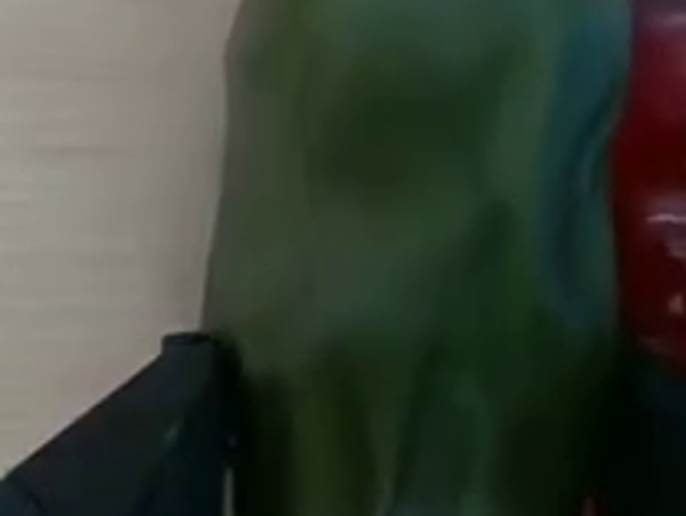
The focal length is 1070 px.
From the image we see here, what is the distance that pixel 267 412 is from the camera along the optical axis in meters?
0.093

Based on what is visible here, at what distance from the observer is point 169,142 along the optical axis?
10.7cm

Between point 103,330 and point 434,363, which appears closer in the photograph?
point 434,363

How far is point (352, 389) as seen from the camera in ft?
0.285

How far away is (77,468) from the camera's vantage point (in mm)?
75

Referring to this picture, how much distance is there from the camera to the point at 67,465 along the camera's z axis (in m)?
0.075

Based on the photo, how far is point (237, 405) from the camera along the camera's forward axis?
96mm

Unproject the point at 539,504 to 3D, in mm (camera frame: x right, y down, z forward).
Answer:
(16, 20, 89)

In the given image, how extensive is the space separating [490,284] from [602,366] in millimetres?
14

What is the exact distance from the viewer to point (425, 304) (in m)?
0.085

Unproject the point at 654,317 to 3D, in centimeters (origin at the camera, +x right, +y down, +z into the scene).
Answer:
(2.8, 0.5, 9.7)

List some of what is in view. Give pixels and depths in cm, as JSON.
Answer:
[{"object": "green vegetable", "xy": [411, 244], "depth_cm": 8.5}]

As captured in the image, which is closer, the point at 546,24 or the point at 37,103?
the point at 546,24

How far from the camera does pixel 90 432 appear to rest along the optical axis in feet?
0.267

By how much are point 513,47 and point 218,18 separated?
3.5 centimetres

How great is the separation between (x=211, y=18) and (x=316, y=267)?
0.033 m

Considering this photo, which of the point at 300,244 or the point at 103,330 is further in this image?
the point at 103,330
